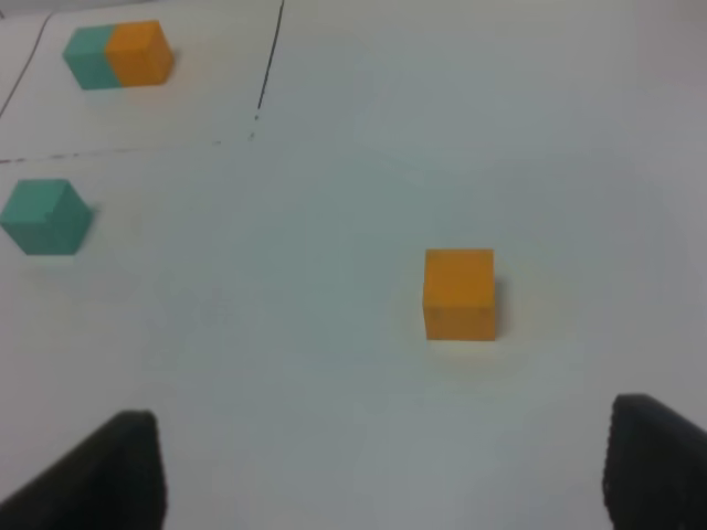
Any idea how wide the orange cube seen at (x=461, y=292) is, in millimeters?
39
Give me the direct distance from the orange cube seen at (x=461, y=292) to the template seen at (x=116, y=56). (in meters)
0.389
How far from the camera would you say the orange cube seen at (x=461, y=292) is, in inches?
14.9
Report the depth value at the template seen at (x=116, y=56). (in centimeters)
58.6
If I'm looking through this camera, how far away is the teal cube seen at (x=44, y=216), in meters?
0.466
